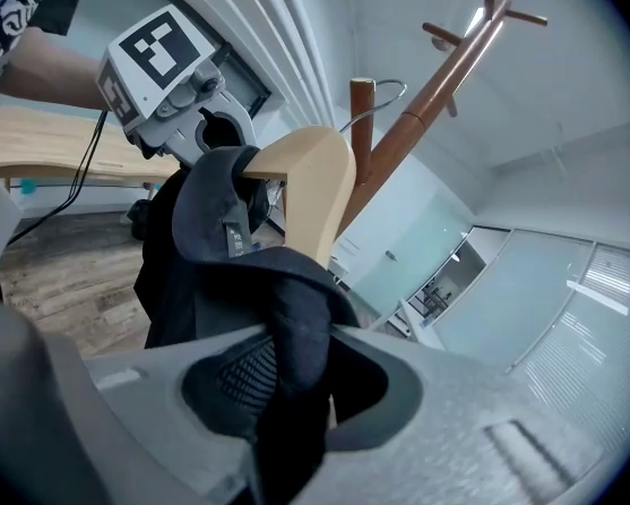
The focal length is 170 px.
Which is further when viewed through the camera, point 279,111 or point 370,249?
point 370,249

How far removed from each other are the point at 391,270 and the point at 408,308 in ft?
3.291

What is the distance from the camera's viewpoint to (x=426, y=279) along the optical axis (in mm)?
2616

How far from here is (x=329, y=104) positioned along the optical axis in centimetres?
174.1

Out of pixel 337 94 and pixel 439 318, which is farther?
pixel 337 94

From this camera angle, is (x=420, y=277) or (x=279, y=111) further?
(x=420, y=277)

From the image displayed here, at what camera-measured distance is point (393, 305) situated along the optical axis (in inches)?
110.06

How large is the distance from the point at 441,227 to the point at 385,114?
6.709 feet

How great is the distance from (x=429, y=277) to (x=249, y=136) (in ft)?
10.485

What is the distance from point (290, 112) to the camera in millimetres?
2020

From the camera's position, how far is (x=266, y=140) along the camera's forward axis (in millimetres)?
2107

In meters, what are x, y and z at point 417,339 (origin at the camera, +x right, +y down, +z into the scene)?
(0.820, 0.687, 1.190)

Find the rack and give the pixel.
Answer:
(443, 84)

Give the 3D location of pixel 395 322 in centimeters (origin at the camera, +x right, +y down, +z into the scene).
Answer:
(150.7, 130.1, 297.3)

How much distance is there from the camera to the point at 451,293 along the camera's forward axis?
8.862 feet

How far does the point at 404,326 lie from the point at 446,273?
48.39 inches

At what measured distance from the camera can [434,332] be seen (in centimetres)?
168.6

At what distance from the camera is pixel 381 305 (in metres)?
2.842
